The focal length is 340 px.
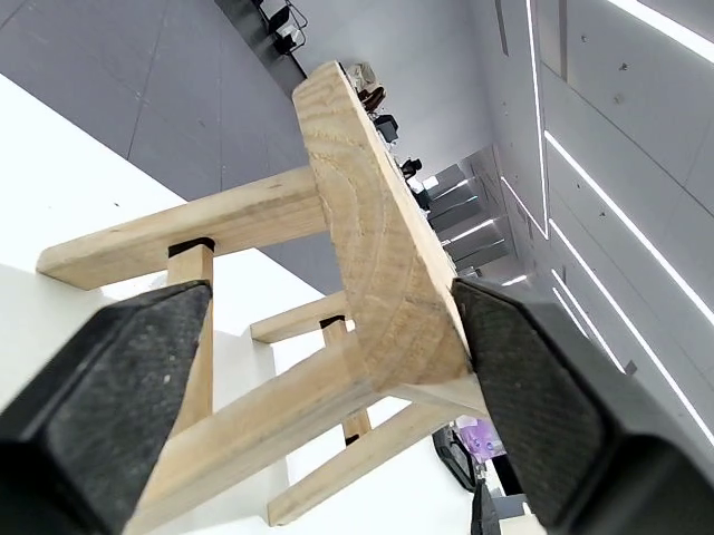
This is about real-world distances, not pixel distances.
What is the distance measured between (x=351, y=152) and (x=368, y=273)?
55mm

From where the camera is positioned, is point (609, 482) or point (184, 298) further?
point (184, 298)

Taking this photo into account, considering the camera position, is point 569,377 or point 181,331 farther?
point 181,331

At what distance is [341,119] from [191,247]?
3.67 inches

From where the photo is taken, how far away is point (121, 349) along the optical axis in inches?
2.44

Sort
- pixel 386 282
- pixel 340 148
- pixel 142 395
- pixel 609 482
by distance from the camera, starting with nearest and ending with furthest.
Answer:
pixel 609 482, pixel 142 395, pixel 386 282, pixel 340 148

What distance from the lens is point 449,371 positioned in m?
0.08

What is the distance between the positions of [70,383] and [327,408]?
6.7cm

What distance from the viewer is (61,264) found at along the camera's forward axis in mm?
196

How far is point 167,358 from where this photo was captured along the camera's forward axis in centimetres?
7.7

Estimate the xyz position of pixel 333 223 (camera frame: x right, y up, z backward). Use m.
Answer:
(-0.008, 0.020, -0.113)

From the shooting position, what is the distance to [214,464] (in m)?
0.12

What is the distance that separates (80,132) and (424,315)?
1.047ft

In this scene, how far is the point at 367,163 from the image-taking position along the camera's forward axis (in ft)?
0.40

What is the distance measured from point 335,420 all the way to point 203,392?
0.219ft

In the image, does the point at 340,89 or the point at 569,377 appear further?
the point at 340,89

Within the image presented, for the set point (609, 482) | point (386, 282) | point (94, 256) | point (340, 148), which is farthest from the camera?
point (94, 256)

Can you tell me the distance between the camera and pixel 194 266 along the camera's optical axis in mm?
158

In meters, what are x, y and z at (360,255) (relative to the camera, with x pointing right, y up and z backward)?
(0.002, 0.008, -0.101)

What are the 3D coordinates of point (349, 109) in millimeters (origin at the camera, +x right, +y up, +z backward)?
(-2, 74, -145)

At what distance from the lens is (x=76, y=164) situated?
0.25 metres

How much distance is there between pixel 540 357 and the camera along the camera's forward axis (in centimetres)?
5.8

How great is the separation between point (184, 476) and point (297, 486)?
16.3cm
